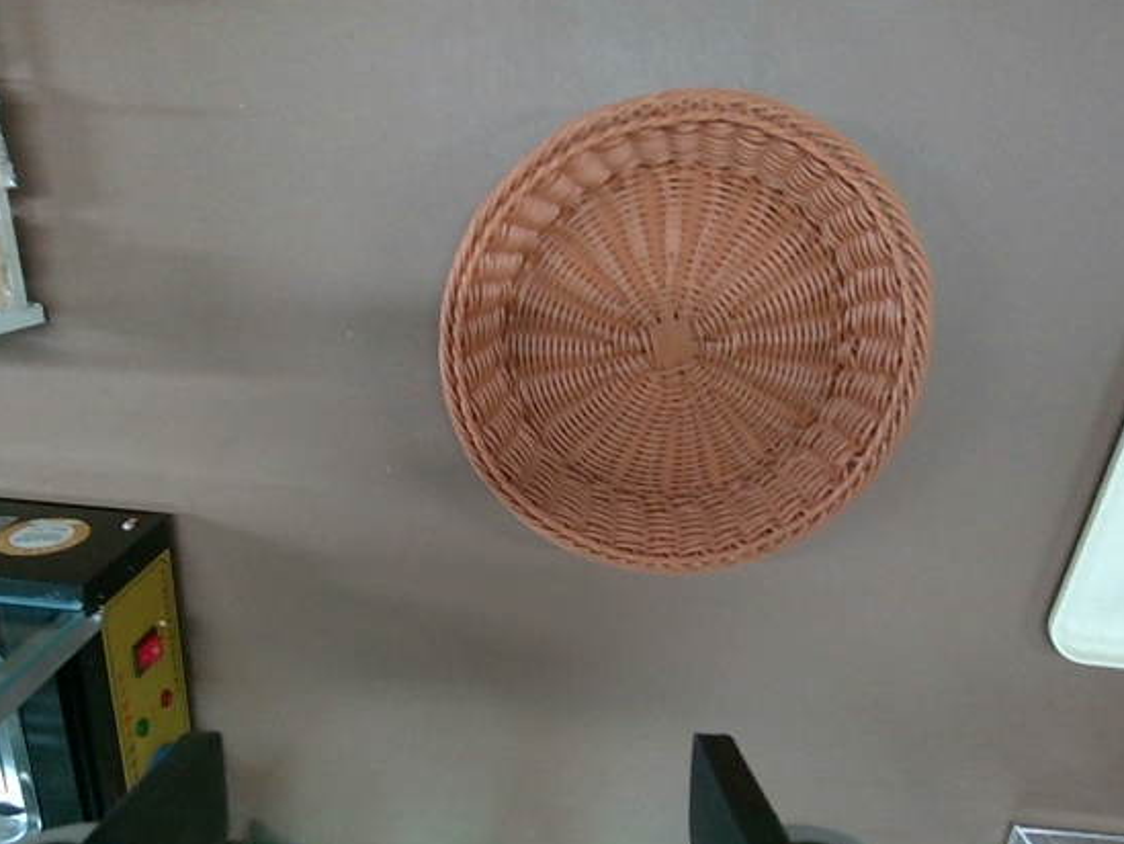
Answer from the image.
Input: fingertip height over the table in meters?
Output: The drop is 0.407 metres.
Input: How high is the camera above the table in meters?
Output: The camera is at 0.538 metres.
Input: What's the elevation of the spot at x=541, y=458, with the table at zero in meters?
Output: Its height is 0.019 metres.
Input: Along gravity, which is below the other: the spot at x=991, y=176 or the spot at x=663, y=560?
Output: It's the spot at x=991, y=176.
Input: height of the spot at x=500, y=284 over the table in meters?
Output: It's 0.020 metres up.
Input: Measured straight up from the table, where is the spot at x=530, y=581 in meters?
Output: Its height is 0.000 metres.
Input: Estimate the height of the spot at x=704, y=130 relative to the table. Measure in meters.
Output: Its height is 0.040 metres.
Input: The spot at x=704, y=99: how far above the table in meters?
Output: Its height is 0.052 metres.
